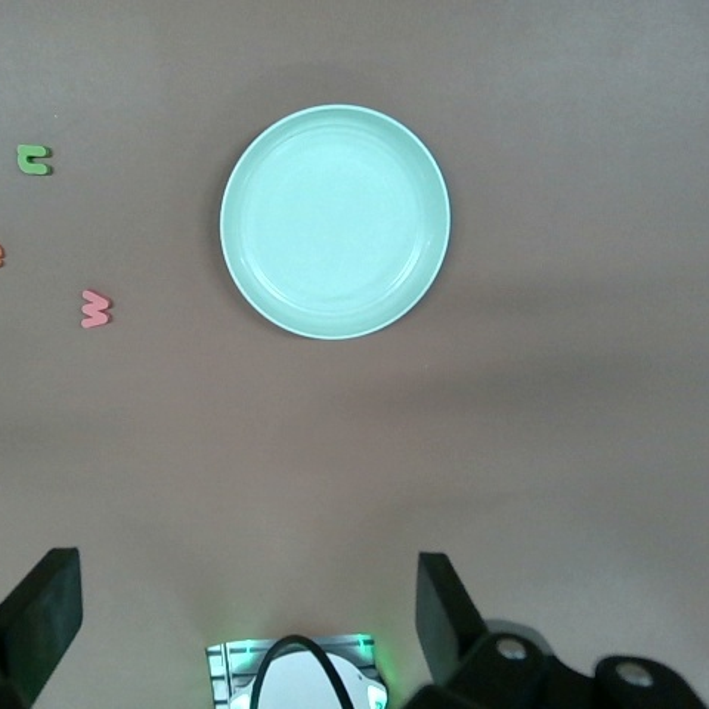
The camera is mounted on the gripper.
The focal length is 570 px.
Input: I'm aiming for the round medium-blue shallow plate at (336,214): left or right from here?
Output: Right, that's it.
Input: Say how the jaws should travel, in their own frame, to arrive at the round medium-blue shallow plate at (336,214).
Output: The gripper should go 5.3 centimeters right, 14.4 centimeters up and 36.0 centimeters forward.
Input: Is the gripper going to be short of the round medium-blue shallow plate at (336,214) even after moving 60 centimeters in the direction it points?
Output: No.
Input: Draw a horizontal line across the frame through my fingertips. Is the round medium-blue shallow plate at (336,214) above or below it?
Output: In the frame, the round medium-blue shallow plate at (336,214) is above the fingertips.
